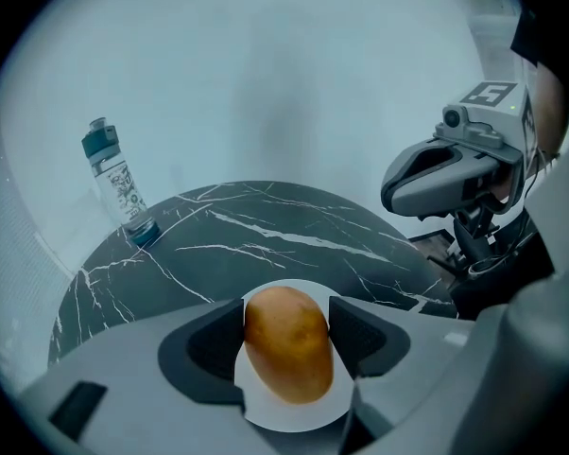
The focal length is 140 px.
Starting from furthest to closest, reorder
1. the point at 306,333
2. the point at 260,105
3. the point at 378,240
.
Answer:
the point at 260,105, the point at 378,240, the point at 306,333

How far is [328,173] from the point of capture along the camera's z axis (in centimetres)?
55.9

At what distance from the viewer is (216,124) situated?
0.41m

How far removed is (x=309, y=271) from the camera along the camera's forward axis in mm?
189

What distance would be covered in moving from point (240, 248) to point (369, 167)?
0.63 meters

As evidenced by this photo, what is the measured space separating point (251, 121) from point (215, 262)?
1.545 feet

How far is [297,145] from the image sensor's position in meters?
0.49

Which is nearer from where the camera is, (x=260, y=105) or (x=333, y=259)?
(x=333, y=259)

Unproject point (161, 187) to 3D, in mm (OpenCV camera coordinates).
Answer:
(-528, -168, 491)

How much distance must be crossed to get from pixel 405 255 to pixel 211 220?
15.09 inches

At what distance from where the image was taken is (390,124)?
436 millimetres

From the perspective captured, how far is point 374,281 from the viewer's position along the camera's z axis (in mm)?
169

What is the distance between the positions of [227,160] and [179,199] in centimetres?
22.4

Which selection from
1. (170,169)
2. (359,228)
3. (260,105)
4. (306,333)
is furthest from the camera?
(170,169)

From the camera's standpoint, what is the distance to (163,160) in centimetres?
43.2

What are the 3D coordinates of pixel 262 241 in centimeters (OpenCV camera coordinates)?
(-3.7, 2.4, 23.7)

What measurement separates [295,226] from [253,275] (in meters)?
0.12

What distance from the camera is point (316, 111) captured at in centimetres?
41.5

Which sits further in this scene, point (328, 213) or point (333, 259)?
point (328, 213)

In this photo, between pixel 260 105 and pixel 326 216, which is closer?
pixel 326 216

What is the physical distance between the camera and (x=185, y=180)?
0.50 m

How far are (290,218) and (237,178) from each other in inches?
14.18

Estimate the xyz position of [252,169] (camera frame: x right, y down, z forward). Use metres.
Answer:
(-0.123, -0.223, 0.523)
